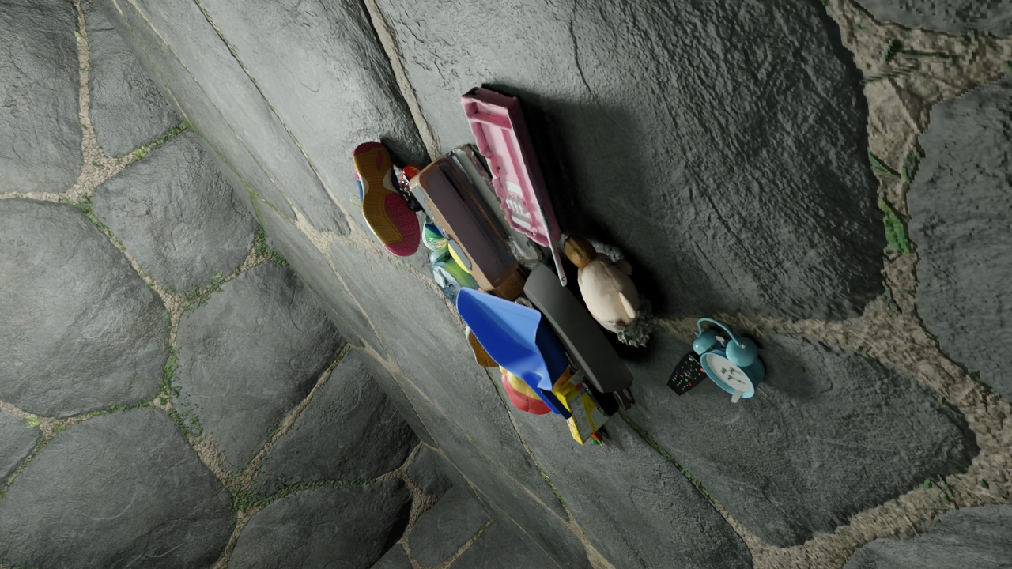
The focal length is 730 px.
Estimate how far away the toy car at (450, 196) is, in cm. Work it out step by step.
Opposite edges: (427, 165), (488, 246)
Real size parallel to the image plane ≈ 16.8 cm
Apparent size = sqrt((488 - 427)^2 + (246 - 165)^2) = 101 px
Depth = focal length * real size / apparent size = 730 * 16.8 / 101 = 121.4 cm
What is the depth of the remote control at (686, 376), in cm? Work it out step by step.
Opposite edges: (699, 356), (668, 387)
Real size parallel to the image plane ≈ 6.1 cm
Apparent size = sqrt((699 - 668)^2 + (387 - 356)^2) = 44 px
Depth = focal length * real size / apparent size = 730 * 6.1 / 44 = 101.2 cm
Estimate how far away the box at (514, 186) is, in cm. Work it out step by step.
Opposite edges: (490, 89), (561, 285)
Real size parallel to the image plane ≈ 26.9 cm
Apparent size = sqrt((561 - 490)^2 + (285 - 89)^2) = 208 px
Depth = focal length * real size / apparent size = 730 * 26.9 / 208 = 94.4 cm
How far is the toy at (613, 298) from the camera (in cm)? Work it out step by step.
Opposite edges: (582, 237), (639, 348)
Real size parallel to the image plane ≈ 16.1 cm
Apparent size = sqrt((639 - 582)^2 + (348 - 237)^2) = 125 px
Depth = focal length * real size / apparent size = 730 * 16.1 / 125 = 94.0 cm
